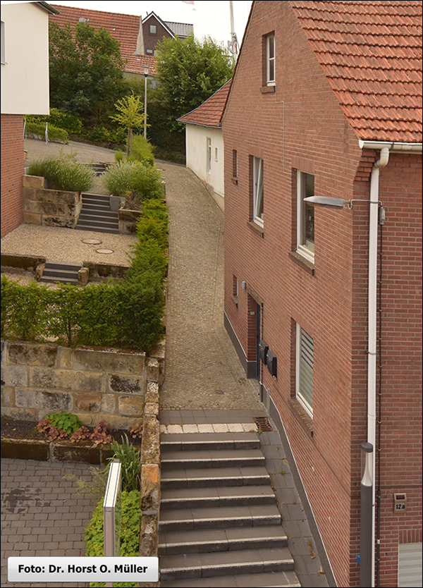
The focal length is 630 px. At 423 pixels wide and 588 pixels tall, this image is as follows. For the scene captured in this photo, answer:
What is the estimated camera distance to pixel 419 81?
27.7ft

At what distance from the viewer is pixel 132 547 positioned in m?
9.91

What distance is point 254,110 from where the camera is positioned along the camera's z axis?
45.6ft

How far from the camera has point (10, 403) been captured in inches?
499

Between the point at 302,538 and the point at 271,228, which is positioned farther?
the point at 271,228

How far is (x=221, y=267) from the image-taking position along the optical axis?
22.4 meters

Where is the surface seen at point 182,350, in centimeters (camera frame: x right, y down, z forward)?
(-76, 147, 1633)

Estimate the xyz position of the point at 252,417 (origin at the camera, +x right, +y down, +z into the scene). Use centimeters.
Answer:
(87, 261, 1334)

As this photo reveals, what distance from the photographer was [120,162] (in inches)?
973

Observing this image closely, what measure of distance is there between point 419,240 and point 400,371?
1729 millimetres

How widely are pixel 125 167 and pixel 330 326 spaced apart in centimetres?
1551

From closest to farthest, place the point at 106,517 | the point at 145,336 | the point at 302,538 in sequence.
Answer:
the point at 106,517, the point at 302,538, the point at 145,336

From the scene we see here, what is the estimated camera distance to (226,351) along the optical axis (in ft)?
55.1

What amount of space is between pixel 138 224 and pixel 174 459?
899cm

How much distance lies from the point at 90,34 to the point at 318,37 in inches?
444

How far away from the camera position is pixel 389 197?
26.4ft

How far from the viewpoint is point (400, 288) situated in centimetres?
820

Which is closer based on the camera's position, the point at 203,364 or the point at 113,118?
the point at 203,364

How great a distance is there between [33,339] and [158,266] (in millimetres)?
3620

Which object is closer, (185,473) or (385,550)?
(385,550)

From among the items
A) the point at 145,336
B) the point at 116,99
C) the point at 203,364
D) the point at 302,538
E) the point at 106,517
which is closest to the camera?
the point at 106,517

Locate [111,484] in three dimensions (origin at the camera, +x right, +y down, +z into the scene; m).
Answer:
(-1.28, 2.43, 8.02)

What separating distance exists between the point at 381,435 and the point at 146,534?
3934 millimetres
